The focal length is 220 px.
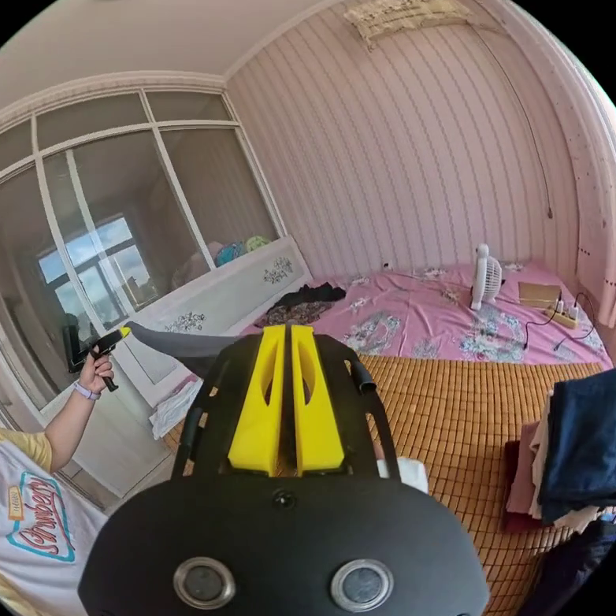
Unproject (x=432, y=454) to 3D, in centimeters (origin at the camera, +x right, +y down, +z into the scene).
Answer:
(39.2, 42.8, 52.4)

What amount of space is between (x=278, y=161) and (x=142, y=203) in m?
1.321

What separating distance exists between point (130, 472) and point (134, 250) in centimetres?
163.0

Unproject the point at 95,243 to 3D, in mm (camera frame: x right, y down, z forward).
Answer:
(-1362, -459, 981)

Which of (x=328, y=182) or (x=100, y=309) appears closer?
(x=100, y=309)

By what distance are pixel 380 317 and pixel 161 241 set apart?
1.632 metres

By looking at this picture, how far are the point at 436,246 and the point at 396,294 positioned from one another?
0.629 m

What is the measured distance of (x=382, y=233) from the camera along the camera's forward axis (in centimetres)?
185.0

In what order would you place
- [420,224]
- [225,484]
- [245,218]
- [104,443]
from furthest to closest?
1. [245,218]
2. [420,224]
3. [104,443]
4. [225,484]

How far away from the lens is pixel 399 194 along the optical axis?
1.609m

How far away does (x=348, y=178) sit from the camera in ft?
5.687

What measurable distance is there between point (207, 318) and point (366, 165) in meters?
1.763

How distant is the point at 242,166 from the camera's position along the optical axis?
1.918 m

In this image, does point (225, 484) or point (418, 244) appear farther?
point (418, 244)

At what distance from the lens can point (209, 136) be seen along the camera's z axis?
1.594 metres

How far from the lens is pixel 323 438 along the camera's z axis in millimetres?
61

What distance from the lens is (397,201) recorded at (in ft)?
5.409

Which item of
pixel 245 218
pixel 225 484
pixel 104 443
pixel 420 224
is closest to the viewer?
pixel 225 484

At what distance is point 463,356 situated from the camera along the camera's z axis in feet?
2.703

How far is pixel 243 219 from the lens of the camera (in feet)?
6.519

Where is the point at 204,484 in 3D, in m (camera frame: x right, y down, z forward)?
(-0.025, 0.044, 0.040)

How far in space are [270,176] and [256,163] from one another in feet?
0.691
